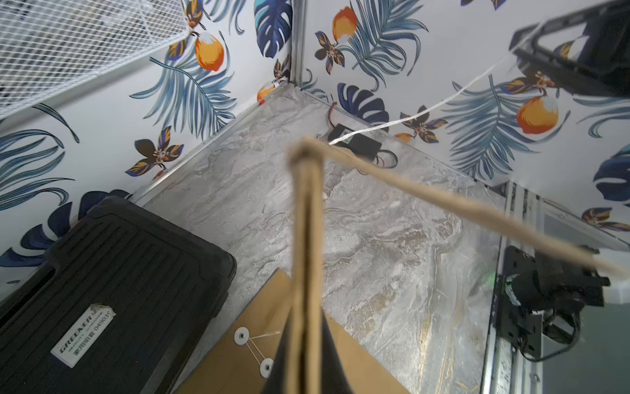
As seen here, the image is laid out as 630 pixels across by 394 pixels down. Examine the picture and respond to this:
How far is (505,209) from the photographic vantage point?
61.0 centimetres

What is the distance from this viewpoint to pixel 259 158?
1.939ft

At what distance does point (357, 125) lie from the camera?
2.326 feet

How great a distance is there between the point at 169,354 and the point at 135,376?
40 millimetres

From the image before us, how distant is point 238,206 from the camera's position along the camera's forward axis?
0.515 m

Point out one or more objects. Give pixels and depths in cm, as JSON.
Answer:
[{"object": "black case", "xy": [126, 278], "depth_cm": 34.4}]

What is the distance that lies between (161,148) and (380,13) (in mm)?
612

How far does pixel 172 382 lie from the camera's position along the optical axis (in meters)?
0.321

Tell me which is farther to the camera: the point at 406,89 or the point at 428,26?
the point at 406,89

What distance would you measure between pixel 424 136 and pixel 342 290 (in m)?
0.519

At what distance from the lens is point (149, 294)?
1.107 ft

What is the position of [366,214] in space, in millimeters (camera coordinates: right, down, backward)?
(120, 37, -548)

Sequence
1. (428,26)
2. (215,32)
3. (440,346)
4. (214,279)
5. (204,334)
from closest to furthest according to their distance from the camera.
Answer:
(214,279)
(204,334)
(440,346)
(215,32)
(428,26)

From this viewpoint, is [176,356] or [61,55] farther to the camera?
[176,356]

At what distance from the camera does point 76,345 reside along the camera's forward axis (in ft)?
0.975

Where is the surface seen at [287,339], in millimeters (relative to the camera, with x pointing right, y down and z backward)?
(-9, 42, -75)

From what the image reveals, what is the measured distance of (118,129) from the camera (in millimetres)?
408

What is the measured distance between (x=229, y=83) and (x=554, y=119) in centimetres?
77.1
